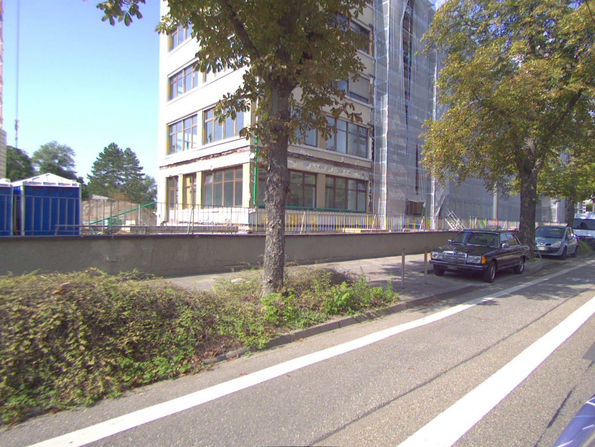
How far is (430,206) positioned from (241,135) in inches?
1316

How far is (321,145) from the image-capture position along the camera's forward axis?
2555cm

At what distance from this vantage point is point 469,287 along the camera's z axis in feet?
29.8

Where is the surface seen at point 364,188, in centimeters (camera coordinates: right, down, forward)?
(544, -275, 2996)

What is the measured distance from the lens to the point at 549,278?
1099cm

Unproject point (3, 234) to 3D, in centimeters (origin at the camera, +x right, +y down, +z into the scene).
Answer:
(-605, 21, 769)

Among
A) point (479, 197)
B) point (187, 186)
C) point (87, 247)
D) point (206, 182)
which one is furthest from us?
point (479, 197)

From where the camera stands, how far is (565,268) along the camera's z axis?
1349 cm

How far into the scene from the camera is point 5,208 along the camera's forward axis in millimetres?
7120

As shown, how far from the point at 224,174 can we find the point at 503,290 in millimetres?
18553

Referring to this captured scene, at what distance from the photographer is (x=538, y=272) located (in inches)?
502

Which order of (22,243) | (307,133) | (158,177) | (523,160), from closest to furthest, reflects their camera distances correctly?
1. (307,133)
2. (22,243)
3. (523,160)
4. (158,177)

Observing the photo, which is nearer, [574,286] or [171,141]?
[574,286]

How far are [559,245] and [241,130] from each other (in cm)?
1736

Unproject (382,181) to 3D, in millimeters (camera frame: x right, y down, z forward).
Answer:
(7115, -3396, 30884)

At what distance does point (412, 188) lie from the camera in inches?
1216

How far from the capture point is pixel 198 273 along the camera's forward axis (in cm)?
935

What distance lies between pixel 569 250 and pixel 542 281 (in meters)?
9.54

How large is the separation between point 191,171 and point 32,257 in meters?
20.2

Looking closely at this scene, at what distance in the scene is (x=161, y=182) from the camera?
101 ft

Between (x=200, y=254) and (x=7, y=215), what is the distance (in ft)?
13.3

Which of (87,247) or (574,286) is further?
(574,286)

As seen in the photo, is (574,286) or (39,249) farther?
(574,286)
